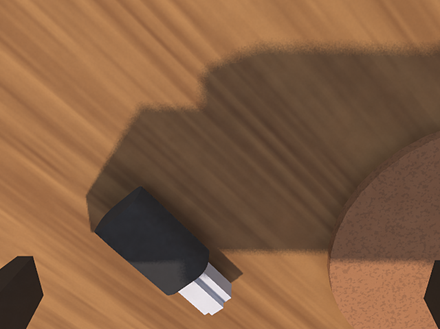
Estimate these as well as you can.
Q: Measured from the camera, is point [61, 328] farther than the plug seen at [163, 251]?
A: yes
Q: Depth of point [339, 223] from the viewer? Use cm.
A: 12.2
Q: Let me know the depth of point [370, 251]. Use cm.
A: 12.4
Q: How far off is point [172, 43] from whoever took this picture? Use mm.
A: 104
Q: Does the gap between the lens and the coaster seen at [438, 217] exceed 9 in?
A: no
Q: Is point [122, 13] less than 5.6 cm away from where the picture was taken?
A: no
